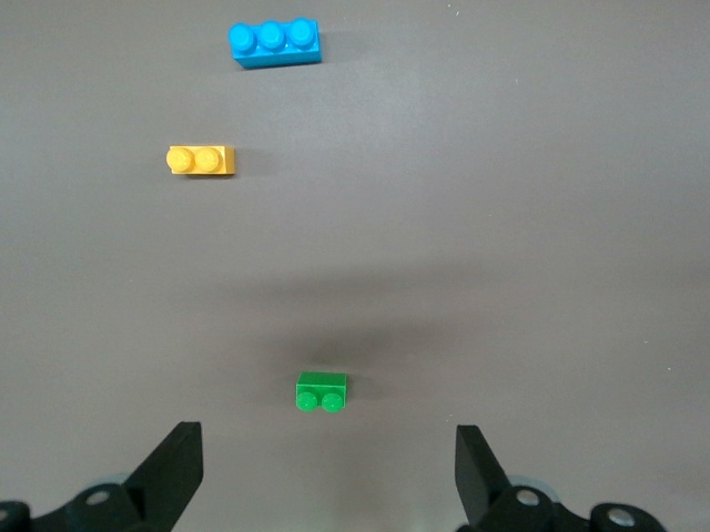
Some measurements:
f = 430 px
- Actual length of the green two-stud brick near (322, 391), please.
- approximately 64 millimetres
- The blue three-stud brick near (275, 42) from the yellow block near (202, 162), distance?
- approximately 149 millimetres
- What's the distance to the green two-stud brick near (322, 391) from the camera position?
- approximately 539 millimetres
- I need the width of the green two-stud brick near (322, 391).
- approximately 46 millimetres
